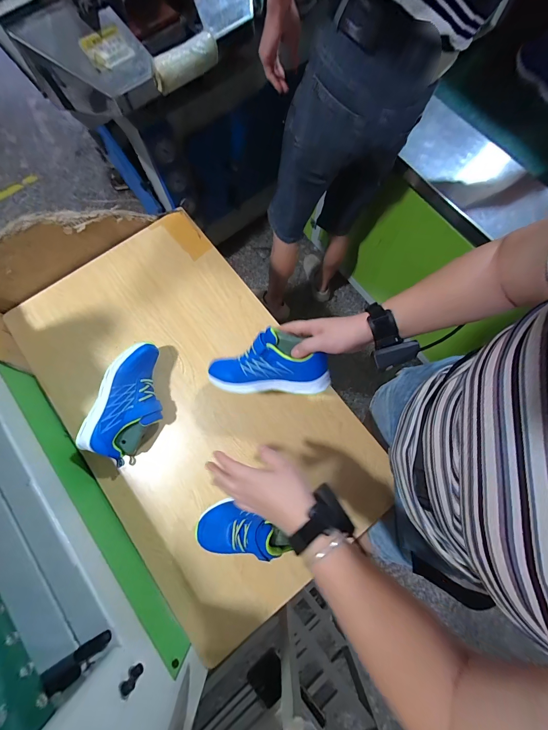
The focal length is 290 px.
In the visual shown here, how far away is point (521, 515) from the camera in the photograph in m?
0.220

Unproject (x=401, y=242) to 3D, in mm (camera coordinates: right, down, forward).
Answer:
(468, -449, 1073)

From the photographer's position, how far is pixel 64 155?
5.978ft

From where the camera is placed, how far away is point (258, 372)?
50.1 centimetres

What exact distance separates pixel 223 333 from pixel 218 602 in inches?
19.49

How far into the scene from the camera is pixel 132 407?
0.533 m

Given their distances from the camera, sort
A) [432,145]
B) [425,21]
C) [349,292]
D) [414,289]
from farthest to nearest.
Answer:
1. [349,292]
2. [432,145]
3. [425,21]
4. [414,289]

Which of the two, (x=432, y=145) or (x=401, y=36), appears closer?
(x=401, y=36)

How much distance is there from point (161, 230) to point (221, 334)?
11.71 inches

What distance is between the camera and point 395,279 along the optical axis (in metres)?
1.235

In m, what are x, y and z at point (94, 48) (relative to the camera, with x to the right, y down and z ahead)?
(-0.347, -0.612, 0.563)

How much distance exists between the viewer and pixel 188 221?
70.4 centimetres

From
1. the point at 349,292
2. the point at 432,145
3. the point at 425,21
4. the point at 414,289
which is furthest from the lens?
the point at 349,292

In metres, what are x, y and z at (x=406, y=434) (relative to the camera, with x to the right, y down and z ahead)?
(0.206, 0.108, 0.454)

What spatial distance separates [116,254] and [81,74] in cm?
32.8

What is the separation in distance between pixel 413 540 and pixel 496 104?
124.2cm

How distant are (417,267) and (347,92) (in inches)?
28.59

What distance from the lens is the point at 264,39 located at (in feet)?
2.377

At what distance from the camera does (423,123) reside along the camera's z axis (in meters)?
0.826

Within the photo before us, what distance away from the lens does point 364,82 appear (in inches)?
22.07

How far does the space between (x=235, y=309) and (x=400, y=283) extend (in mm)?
883

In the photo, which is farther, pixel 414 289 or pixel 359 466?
pixel 359 466

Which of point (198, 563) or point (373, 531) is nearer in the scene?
point (198, 563)
